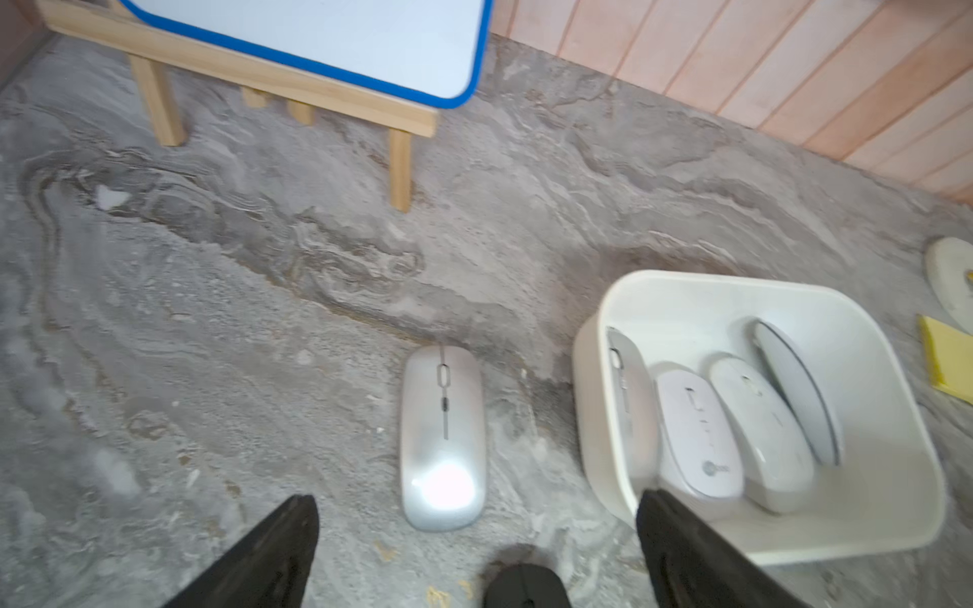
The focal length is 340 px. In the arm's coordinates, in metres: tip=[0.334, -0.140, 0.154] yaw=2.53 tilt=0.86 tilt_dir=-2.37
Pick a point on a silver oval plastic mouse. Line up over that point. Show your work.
Silver oval plastic mouse: at (442, 438)
Going straight down, the gripper lands at: (437, 476)
Gap right in the image ≈ 0.002 m
Gap up in the image ≈ 0.020 m
Image right, in the arm's axes = (cos(yaw), sin(yaw)) = (cos(2.53), sin(2.53)) = (-0.819, 0.574)
Image up, in the arm's axes = (-sin(yaw), cos(yaw)) = (-0.574, -0.819)
Move = gap right · image right + gap up · image up = 0.002 · (-0.819, 0.574) + 0.020 · (-0.574, -0.819) = (-0.013, -0.015) m
New position = tip + move = (0.334, -0.140) + (-0.013, -0.015) = (0.321, -0.155) m
Length of the move = √((-0.013)² + (-0.015)²) = 0.01985 m
Lined up to begin with (within 0.02 m)? 0.01985 < 0.02, so yes
